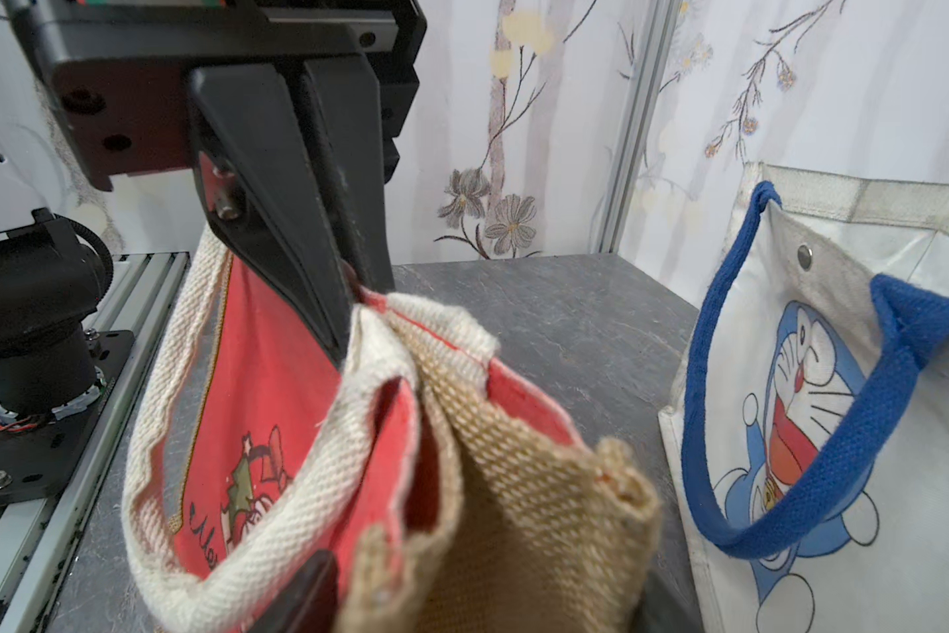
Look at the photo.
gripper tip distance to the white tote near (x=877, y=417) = 0.16 m.
